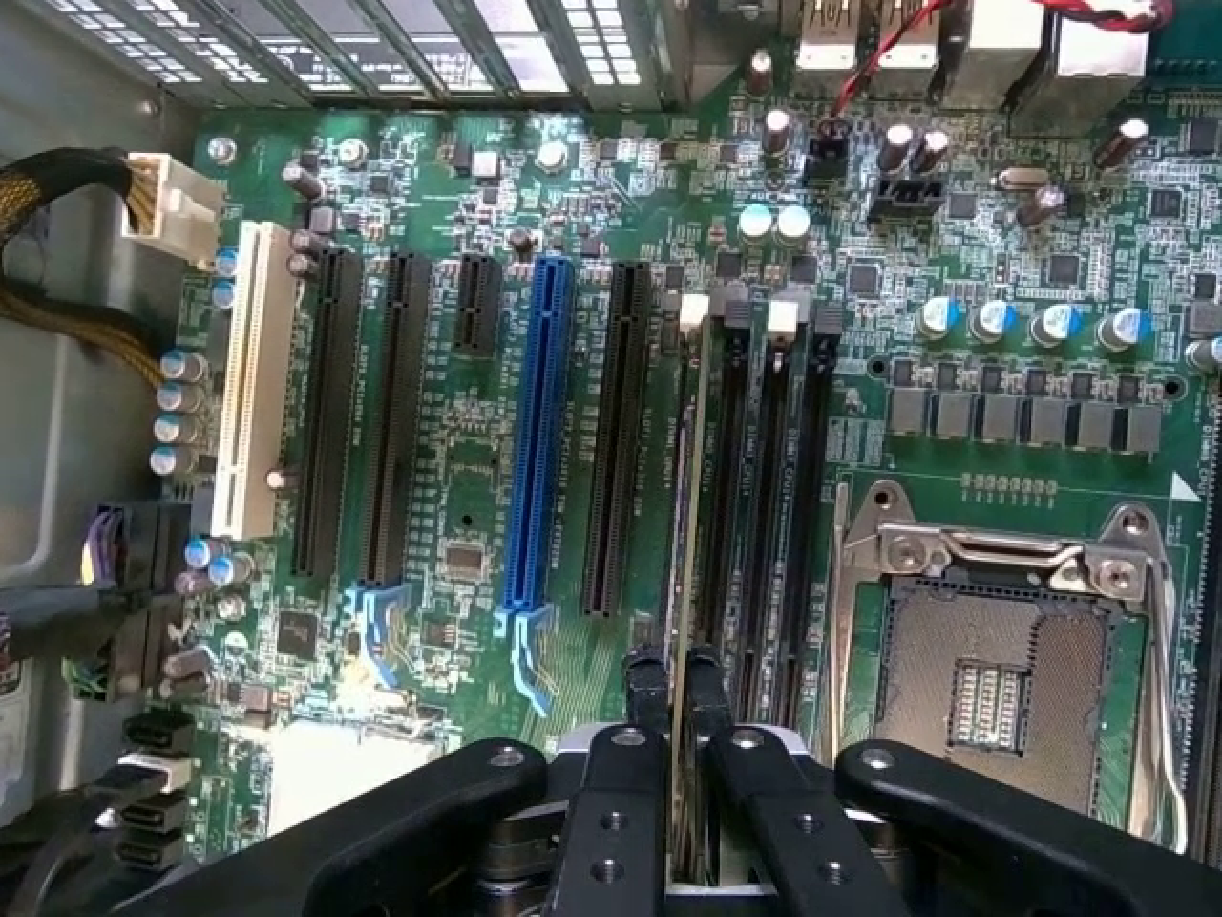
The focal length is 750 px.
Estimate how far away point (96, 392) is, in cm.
20.4
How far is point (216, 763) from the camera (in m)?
0.217
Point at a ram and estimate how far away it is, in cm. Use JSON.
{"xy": [684, 501], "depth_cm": 19.0}
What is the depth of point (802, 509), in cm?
18.5
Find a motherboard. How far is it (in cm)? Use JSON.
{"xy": [459, 497], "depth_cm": 20.5}
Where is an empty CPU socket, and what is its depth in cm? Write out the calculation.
Pixel: (993, 669)
Edges: (833, 635), (1147, 664)
Span in the image = √((1147 - 833)² + (664 - 635)²) = 315 px
Physical span ≈ 7.1 cm
Depth = focal length · physical span / span in the image = 750 · 7.1 / 315 = 16.9 cm
